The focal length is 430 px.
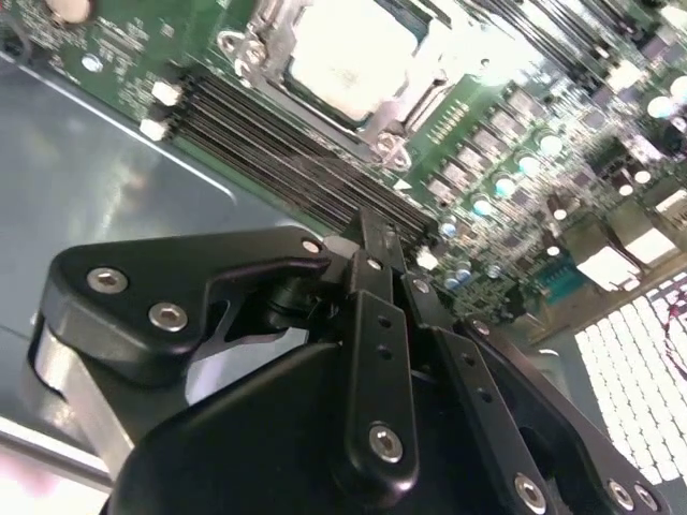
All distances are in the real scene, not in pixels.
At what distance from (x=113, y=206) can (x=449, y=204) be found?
0.525 feet

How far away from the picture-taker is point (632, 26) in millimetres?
158

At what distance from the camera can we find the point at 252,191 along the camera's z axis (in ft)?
0.766

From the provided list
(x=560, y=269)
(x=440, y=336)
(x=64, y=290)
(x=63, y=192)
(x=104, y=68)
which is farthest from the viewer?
(x=560, y=269)

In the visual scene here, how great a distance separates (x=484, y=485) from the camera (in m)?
0.066

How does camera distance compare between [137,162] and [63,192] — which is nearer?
[63,192]

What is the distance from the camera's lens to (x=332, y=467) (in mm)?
62

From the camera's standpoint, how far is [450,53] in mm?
173

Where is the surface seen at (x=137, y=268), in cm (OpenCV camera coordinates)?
(-3.7, 0.2, 7.6)

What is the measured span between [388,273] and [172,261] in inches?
2.42

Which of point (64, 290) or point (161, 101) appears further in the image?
point (161, 101)

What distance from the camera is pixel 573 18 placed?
161mm

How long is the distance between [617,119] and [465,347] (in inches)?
5.88

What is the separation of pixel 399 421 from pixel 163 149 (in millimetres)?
200

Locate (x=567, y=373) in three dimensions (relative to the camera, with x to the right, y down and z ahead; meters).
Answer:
(0.110, 0.058, 0.206)

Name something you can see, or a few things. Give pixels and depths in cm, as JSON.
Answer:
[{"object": "cpu", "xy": [349, 59], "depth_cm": 17.7}]

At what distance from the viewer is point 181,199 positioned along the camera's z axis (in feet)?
0.680

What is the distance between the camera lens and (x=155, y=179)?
205 mm
